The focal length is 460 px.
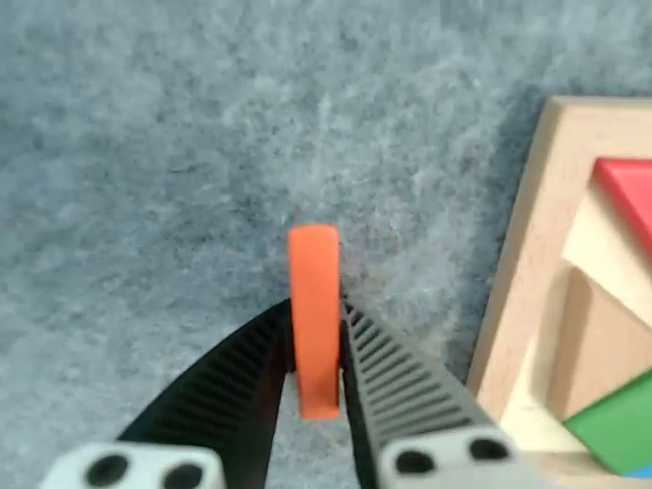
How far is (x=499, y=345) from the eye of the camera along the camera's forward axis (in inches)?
4.62

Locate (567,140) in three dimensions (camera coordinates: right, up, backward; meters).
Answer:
(0.045, 0.019, -0.085)

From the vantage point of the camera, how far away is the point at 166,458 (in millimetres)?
73

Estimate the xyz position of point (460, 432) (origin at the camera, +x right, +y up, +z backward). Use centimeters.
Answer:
(2.2, -3.1, -7.7)

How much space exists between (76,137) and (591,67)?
0.101 meters

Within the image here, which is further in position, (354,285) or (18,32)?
(354,285)

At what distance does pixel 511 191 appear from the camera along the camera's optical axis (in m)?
0.099

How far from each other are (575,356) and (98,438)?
14.3 centimetres

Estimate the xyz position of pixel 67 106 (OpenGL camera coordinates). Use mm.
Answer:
(-51, 27, -91)

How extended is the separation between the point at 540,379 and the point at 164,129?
4.41 inches

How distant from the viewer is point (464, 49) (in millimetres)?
84

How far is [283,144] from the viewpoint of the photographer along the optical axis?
0.094 meters

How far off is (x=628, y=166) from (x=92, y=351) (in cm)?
13.5

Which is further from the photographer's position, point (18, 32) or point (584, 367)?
point (584, 367)

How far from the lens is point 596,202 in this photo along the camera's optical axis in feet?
0.315

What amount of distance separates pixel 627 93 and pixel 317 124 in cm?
5.9

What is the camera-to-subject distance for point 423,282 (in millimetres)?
112

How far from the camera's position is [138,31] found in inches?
3.29

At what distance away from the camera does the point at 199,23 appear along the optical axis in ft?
0.272

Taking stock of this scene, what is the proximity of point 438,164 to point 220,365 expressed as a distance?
0.063 m
